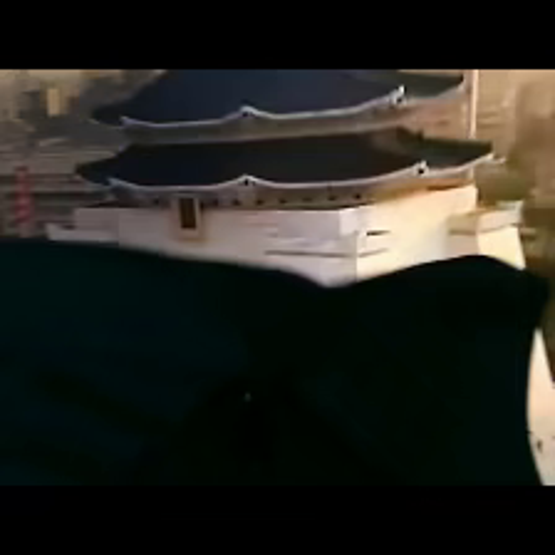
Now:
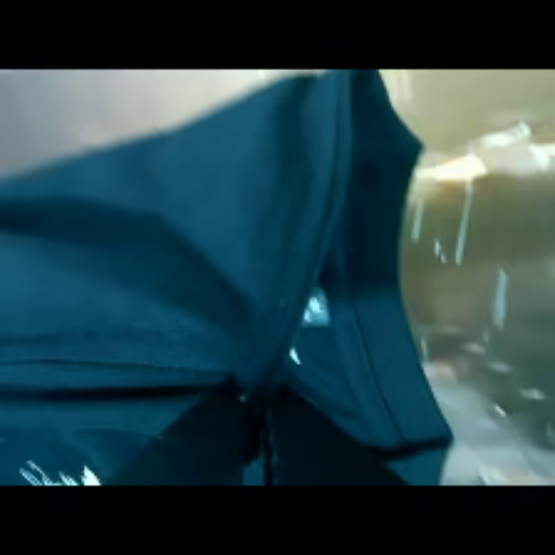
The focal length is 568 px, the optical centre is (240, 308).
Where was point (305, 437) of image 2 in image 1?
on the gripper
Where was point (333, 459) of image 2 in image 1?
on the gripper
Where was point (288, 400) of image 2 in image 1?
on the gripper
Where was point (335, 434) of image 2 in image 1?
on the gripper
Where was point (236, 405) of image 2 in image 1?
on the gripper
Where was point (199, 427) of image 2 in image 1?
on the gripper
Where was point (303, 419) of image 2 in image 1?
on the gripper
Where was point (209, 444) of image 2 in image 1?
on the gripper
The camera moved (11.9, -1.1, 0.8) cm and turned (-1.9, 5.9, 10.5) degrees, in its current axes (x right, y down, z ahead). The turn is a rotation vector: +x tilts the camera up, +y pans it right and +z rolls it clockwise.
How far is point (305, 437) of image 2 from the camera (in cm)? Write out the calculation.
Same point in image 1: it moves with the camera, so can't triangulate
Depth by eye ~ 14.0 cm
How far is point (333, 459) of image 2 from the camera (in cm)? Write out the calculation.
Same point in image 1: it moves with the camera, so can't triangulate
Depth by eye ~ 12.9 cm
